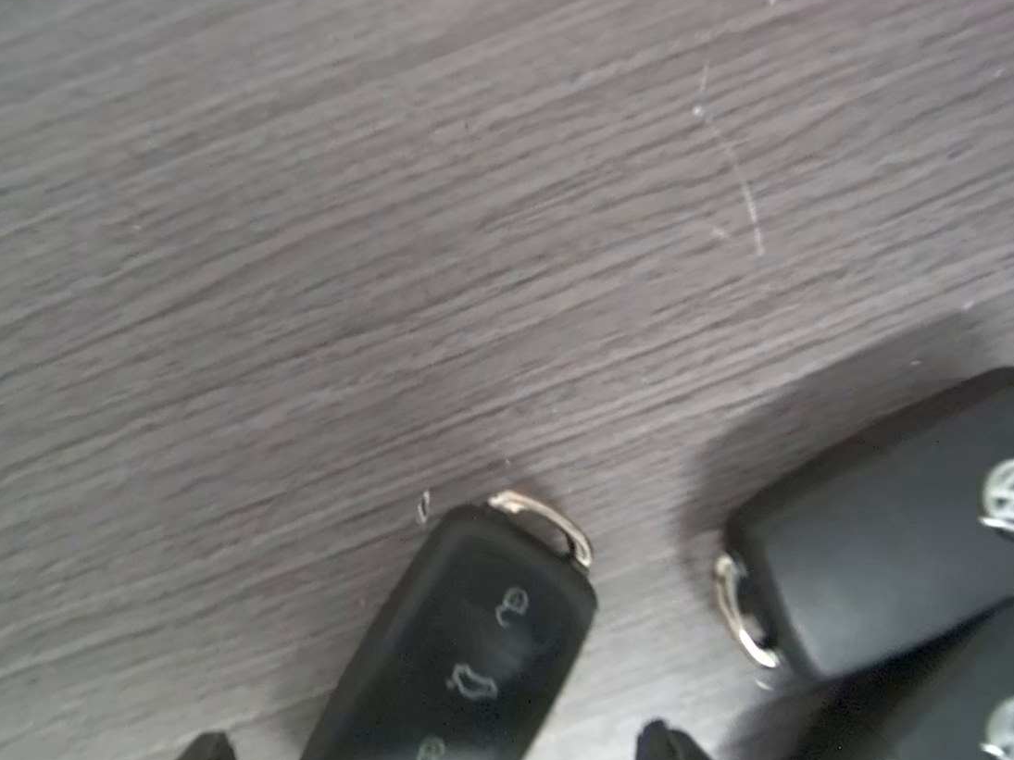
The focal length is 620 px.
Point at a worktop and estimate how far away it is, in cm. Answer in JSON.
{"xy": [6, 269], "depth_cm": 11.3}
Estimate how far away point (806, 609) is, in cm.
10.4
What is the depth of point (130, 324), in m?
0.114
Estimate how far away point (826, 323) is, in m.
0.118
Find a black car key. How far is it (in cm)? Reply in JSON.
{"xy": [439, 702], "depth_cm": 10.2}
